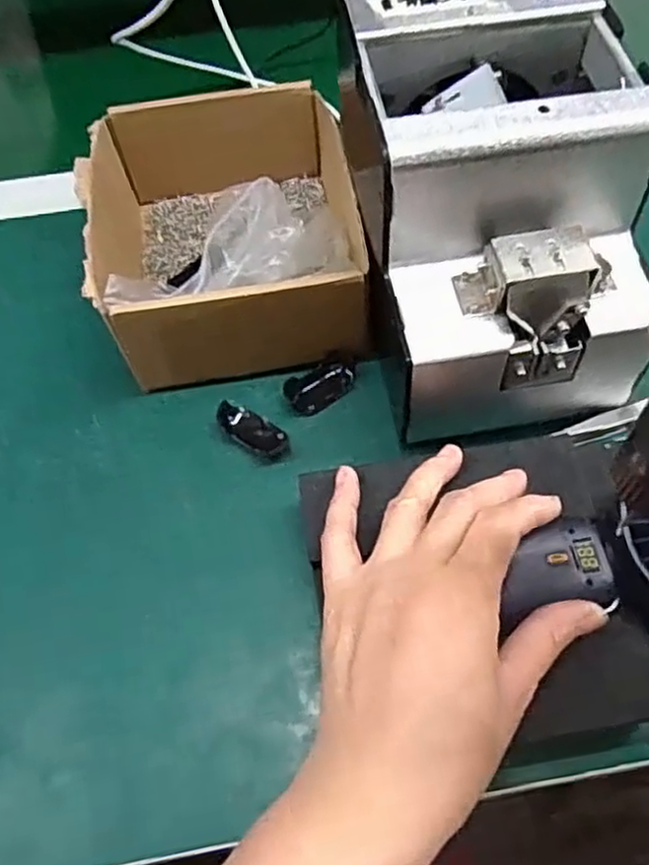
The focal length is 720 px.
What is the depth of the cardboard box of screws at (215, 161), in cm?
43.4
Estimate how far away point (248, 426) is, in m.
0.394
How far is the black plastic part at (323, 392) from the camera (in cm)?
41.0
